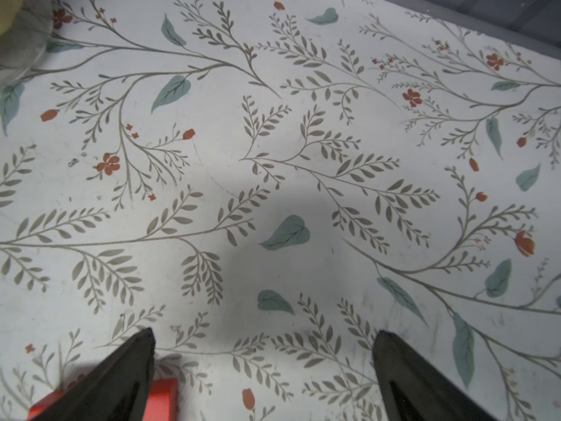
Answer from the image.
Vertical misalignment, gripper frame, to the red block seen at (x=158, y=400): how much and which way, in centimeters? Use signs: + is up.
-3.8

Need the left-right offset of the red block seen at (x=158, y=400) wrt the fingertips. Measure in centimeters. Positive means right.
-5.2

